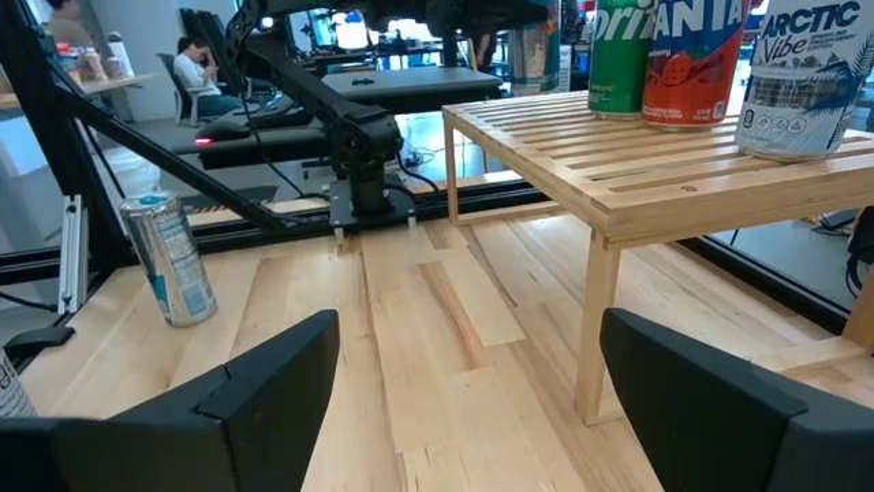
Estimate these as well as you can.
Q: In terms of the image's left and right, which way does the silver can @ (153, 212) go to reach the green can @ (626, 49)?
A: Right.
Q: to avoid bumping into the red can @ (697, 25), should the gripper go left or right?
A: Left.
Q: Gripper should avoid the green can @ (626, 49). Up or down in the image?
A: Down.
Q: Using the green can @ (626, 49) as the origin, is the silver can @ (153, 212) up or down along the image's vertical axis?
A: Down.
